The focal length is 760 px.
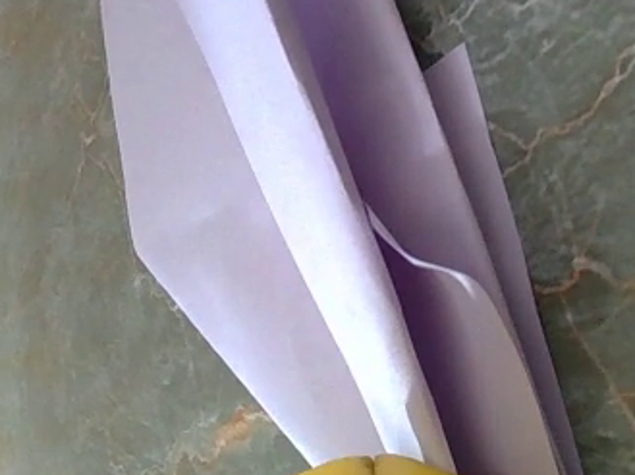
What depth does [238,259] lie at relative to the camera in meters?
0.133

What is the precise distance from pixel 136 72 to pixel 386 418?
108 millimetres

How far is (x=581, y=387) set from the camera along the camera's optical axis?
7.5cm

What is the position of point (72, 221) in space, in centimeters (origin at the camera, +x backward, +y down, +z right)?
(-23.4, -0.5, -7.3)

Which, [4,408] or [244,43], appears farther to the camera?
[4,408]

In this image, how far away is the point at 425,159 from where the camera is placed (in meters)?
0.088

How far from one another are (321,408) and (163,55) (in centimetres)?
8.2

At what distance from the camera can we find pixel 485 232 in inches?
3.32

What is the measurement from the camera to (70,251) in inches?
9.40

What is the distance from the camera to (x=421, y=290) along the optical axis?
88 mm

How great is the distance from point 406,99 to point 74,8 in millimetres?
156

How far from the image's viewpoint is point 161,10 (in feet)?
0.508

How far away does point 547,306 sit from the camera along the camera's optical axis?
7.8 centimetres

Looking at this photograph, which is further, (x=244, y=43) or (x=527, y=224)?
(x=244, y=43)

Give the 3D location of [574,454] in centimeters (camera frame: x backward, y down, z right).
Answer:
(-7.6, 2.2, 2.6)

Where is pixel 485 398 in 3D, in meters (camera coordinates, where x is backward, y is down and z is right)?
(-0.082, 0.018, 0.019)

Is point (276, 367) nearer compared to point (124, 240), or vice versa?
point (276, 367)

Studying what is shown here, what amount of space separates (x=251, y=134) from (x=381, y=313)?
3.7cm

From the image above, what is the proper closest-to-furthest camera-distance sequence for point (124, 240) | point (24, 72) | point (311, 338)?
point (311, 338) → point (124, 240) → point (24, 72)

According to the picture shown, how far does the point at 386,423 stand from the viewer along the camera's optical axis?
0.094 metres

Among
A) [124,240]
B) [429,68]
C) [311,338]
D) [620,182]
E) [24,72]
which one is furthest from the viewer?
[24,72]

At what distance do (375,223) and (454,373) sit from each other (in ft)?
0.068
